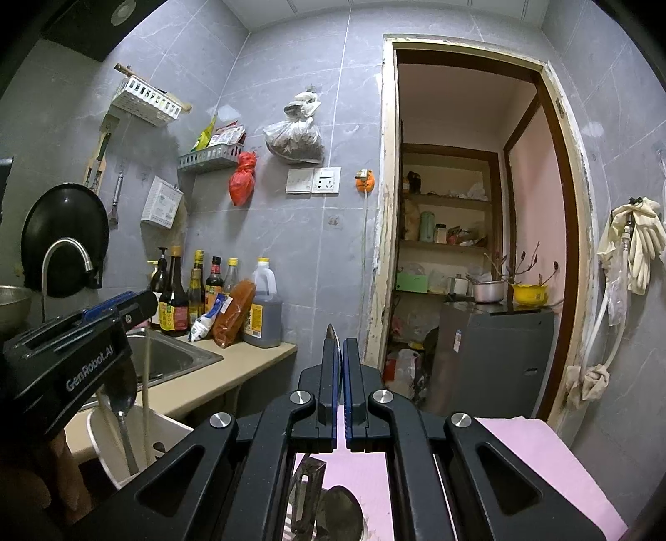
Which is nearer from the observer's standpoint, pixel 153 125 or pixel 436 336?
pixel 153 125

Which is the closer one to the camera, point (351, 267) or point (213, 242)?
point (351, 267)

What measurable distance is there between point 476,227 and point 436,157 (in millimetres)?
674

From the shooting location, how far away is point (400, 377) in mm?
1522

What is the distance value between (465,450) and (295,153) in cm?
78.7

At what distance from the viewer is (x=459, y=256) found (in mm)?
1880

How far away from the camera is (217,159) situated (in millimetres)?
738

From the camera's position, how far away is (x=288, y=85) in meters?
0.782

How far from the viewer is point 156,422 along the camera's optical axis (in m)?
0.133

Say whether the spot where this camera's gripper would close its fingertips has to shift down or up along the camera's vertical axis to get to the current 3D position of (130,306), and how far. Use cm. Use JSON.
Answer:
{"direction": "up", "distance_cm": 2.0}

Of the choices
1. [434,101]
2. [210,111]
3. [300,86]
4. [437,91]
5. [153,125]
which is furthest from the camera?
[434,101]

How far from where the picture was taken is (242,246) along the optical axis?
816 millimetres

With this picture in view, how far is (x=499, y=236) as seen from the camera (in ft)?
5.379

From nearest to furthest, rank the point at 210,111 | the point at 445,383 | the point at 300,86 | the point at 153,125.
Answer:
the point at 153,125 < the point at 300,86 < the point at 210,111 < the point at 445,383

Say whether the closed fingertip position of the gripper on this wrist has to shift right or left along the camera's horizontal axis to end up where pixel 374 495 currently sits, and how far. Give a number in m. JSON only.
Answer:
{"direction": "right", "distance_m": 0.041}

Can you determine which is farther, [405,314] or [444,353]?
[405,314]

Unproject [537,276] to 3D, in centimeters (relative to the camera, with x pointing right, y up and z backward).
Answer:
(116.1, 2.5, -113.1)

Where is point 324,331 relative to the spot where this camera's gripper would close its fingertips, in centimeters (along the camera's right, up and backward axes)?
(-3.3, -11.1, -61.1)

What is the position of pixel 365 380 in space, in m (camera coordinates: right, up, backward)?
(0.012, -0.038, -0.092)

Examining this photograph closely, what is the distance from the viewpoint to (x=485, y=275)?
1692 millimetres

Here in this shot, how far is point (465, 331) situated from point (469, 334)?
0.064 feet

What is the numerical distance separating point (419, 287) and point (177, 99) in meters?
1.785

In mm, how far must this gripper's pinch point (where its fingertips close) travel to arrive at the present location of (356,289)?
593

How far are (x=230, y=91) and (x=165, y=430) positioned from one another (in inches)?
50.08

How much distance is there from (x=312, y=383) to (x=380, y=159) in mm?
745

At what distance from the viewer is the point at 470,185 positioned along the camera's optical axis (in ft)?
6.022

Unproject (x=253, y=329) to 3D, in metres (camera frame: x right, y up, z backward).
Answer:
(-0.228, -0.136, -0.688)
